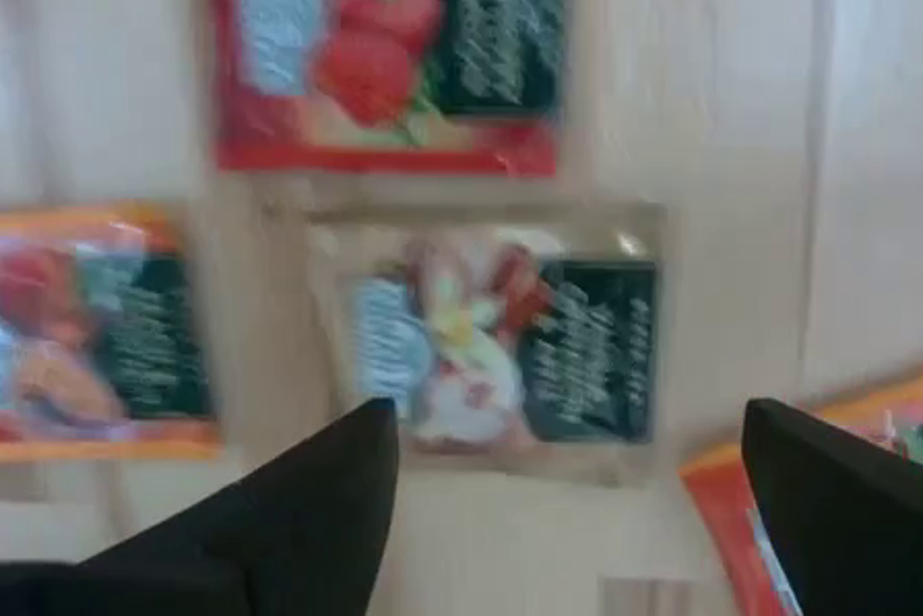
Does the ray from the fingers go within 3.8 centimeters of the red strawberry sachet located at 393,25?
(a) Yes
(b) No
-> b
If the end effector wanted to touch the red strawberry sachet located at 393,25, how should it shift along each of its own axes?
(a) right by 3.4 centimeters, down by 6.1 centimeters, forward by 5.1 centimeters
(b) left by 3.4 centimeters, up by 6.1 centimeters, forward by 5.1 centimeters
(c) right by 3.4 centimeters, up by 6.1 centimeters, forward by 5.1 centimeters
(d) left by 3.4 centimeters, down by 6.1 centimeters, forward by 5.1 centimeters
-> b
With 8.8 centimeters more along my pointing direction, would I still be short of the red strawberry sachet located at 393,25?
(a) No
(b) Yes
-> a
